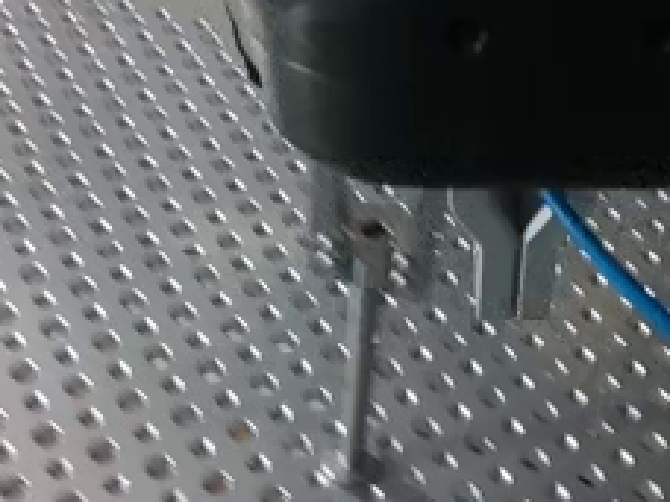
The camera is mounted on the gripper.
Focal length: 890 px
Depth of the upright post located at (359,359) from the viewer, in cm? around 25.1cm
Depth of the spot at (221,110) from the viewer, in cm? around 42.1cm
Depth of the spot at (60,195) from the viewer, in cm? around 38.5cm
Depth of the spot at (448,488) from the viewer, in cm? around 29.9cm
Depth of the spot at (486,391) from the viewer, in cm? around 32.5cm
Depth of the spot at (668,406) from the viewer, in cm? around 32.0cm
